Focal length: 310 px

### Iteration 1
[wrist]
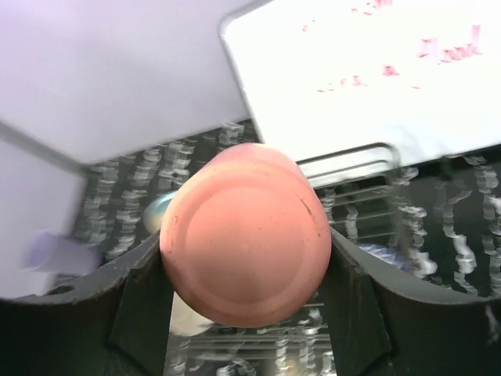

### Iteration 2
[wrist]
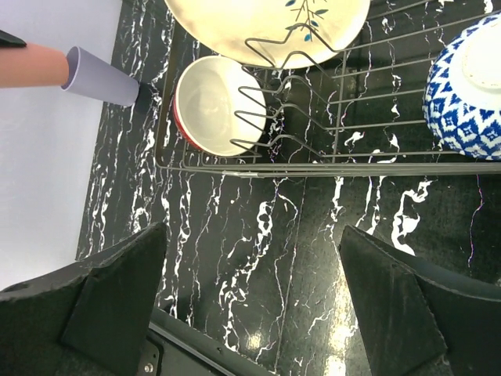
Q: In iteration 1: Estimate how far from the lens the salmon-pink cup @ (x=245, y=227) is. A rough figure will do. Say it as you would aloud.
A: ten centimetres
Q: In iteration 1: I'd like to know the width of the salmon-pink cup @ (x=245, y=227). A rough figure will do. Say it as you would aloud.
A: six centimetres
